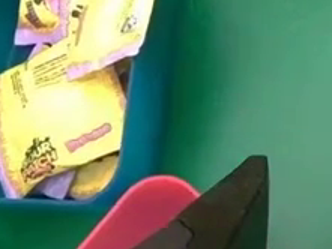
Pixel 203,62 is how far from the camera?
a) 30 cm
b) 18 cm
a

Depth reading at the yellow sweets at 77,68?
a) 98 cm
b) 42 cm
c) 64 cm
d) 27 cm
d

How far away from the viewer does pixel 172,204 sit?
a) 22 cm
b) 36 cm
a

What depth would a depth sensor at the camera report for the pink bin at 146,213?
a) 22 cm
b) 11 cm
a

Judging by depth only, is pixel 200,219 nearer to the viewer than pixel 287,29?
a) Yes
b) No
a

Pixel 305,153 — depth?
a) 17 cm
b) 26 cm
b

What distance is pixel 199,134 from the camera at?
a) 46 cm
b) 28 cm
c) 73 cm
b

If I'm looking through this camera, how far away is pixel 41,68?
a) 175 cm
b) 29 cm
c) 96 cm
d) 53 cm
b

